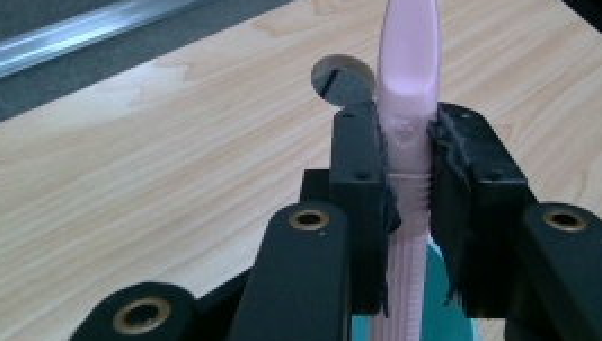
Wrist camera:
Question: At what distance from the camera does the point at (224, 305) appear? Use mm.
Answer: about 72 mm

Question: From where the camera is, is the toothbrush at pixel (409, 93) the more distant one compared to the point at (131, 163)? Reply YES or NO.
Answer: NO

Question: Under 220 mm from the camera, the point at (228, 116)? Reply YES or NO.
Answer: NO

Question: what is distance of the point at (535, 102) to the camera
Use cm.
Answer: about 37.5 cm

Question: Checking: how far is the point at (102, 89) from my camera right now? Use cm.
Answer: about 33.0 cm

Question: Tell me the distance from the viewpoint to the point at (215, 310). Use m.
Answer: about 0.070 m

